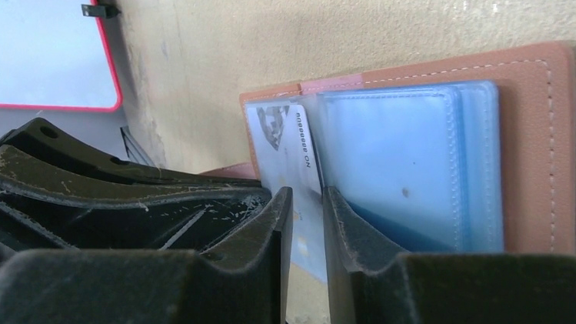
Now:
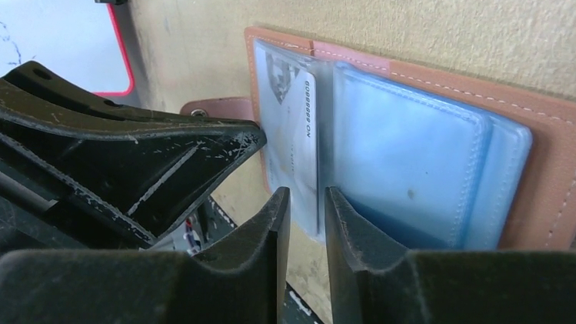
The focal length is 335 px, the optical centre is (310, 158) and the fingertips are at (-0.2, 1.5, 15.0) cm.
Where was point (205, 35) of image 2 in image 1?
[212, 70]
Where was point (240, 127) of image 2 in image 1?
[248, 190]
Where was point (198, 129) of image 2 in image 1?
[208, 193]
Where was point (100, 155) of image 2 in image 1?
[106, 221]
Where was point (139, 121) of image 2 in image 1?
[148, 183]
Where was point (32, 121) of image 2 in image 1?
[43, 193]
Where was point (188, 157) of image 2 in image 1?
[196, 220]
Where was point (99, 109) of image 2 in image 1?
[106, 169]
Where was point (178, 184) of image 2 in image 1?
[184, 245]
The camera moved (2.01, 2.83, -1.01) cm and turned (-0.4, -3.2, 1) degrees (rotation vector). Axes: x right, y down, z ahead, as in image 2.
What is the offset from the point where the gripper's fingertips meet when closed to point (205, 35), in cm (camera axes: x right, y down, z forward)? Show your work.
In image 1: (212, 70)
Lens distortion: small
With the camera's turn undone = (212, 70) rotated by (0.4, 3.2, -1) degrees = (230, 70)
Shift in y = 70 - 35 = 35 px
Pixels from centre = 70 - 158 = -88 px
Depth = (focal length * move down - pixels from centre * move ahead) / shift = (335 * 2.83 - (-88) * (-1.01)) / 35 = (948.05 - 88.88) / 35 = 859.17 / 35 = 24.5 cm
Right of the camera: about -7.8 cm
Down from the camera: about -9.1 cm
Offset = (right, down, depth) - fingertips = (-7.8, -9.1, 24.5) - (-0.2, 1.5, 15.0) = (-7.6, -10.6, 9.5) cm
Would closing now pinch that exact spot? no
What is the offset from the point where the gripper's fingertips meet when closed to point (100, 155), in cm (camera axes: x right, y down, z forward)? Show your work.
In image 1: (106, 221)
Lens distortion: small
With the camera's turn undone = (106, 221) rotated by (0.4, 3.2, -1) degrees = (132, 220)
Shift in y = 220 - 155 = 65 px
Pixels from centre = 220 - 158 = 62 px
Depth = (focal length * move down - pixels from centre * move ahead) / shift = (335 * 2.83 - 62 * (-1.01)) / 65 = (948.05 - (-62.62)) / 65 = 1010.67 / 65 = 15.5 cm
Right of the camera: about -9.9 cm
Down from the camera: about -0.1 cm
Offset = (right, down, depth) - fingertips = (-9.9, -0.1, 15.5) - (-0.2, 1.5, 15.0) = (-9.7, -1.6, 0.5) cm
Would closing now pinch that exact spot? no
